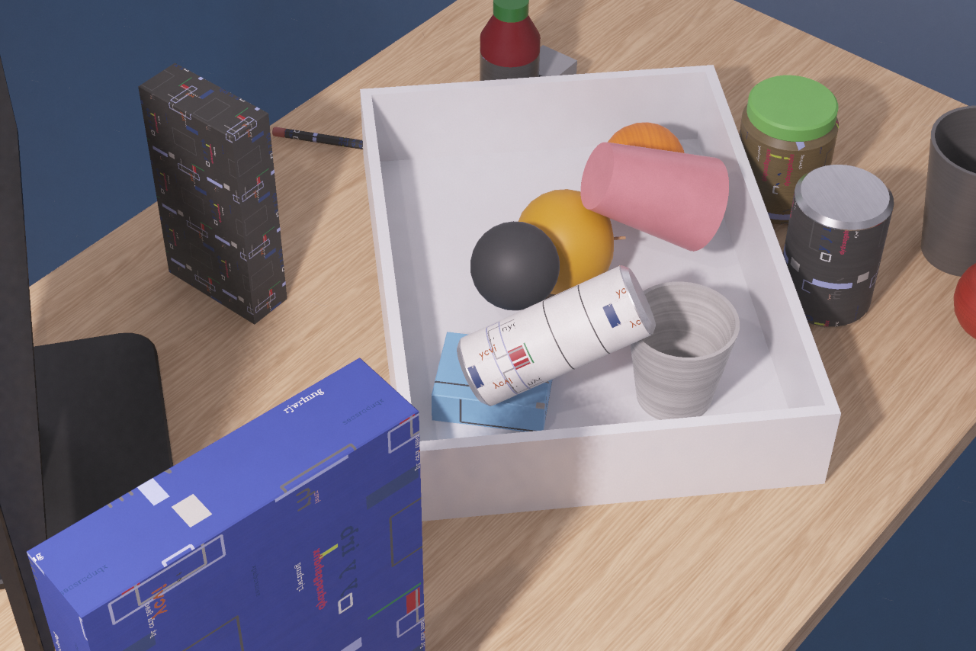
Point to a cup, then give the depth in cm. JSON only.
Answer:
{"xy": [657, 192], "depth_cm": 128.1}

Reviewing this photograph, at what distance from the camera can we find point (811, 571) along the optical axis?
1170 millimetres

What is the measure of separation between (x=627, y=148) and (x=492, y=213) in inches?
6.82

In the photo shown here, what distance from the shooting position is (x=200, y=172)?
1.253 m

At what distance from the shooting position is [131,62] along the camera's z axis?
306.9cm

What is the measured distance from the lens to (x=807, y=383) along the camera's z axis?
1.217 metres

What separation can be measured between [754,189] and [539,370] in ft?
0.871

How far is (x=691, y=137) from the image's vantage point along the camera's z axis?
1.494 m

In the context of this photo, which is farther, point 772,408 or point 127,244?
point 127,244

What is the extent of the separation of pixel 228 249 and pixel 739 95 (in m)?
0.515

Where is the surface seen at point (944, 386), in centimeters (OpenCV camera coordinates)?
(34.5, 4.6, 129.3)

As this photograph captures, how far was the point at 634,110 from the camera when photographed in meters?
1.465

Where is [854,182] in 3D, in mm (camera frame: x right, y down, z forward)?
(276, -108, 1290)

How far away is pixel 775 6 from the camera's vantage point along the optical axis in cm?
321.3

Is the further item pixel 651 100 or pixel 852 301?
pixel 651 100

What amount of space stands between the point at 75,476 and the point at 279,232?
0.787ft

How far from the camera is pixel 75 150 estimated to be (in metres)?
2.892

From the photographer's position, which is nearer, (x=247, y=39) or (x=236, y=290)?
(x=236, y=290)
